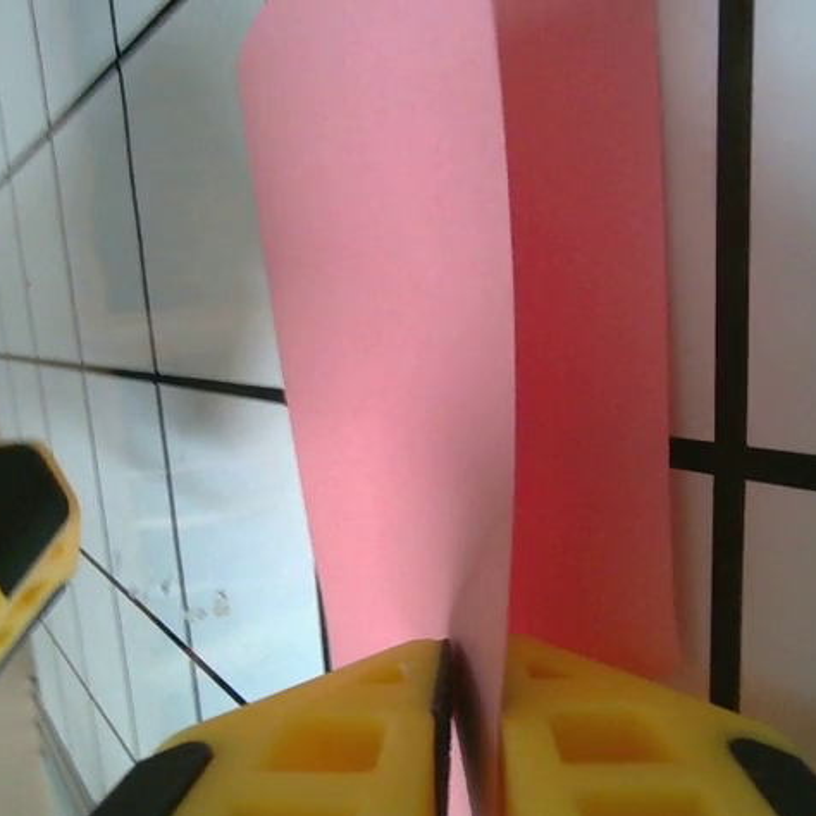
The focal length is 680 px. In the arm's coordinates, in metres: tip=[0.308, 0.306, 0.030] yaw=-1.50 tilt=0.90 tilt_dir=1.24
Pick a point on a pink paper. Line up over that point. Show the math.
Pink paper: at (593, 581)
Spot straight below the gripper: (526, 644)
Gap right in the image ≈ 0.010 m
Gap up in the image ≈ 0.012 m
Image right, in the arm's axes = (cos(yaw), sin(yaw)) = (cos(-1.50), sin(-1.50)) = (0.071, -0.997)
Image up, in the arm's axes = (-sin(yaw), cos(yaw)) = (0.997, 0.071)
Move = gap right * image right + gap up * image up = 0.010 * (0.071, -0.997) + 0.012 * (0.997, 0.071) = (0.013, -0.009) m
Target = tip + move = (0.308, 0.306) + (0.013, -0.009) = (0.321, 0.297) m
Distance to move = sqrt(0.013^2 + (-0.009)^2) = 0.016 m
Lined up already (within 0.02 m)? 0.016 < 0.02, so yes
